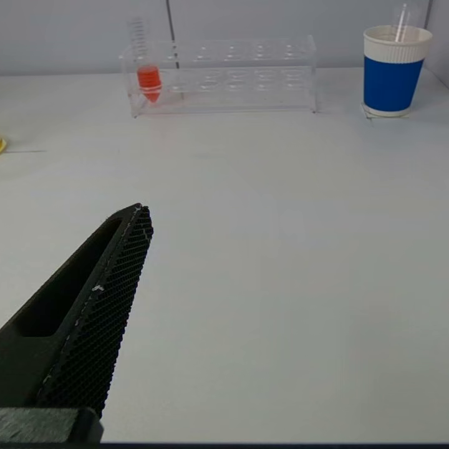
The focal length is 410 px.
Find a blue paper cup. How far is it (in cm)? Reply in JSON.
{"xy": [392, 58], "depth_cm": 45.0}
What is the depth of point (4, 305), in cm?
28.0
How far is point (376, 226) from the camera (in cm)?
34.0
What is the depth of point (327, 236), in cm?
33.1
